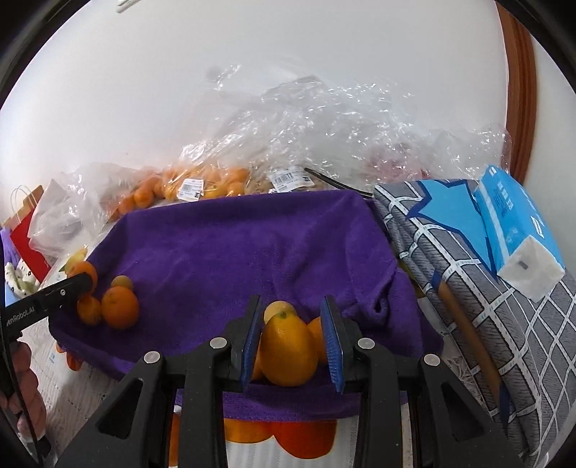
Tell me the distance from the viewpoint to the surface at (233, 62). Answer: Around 0.274m.
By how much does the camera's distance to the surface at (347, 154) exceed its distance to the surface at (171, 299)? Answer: Just about 0.115m.
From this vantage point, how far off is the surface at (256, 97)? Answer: Estimated at 0.310m.
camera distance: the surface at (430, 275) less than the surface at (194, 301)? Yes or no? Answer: yes
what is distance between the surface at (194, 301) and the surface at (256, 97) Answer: That's roughly 0.326m.
